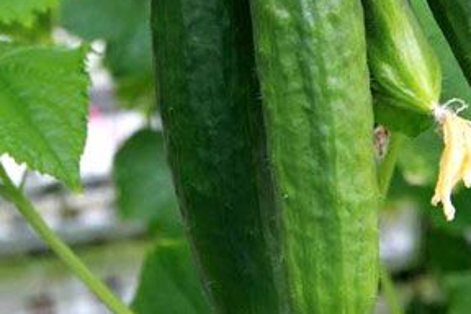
If you stretched a string from the yellow flower near (455,157) straight to the dark green cucumber near (306,31), how long would it be? Answer: 0.057 m
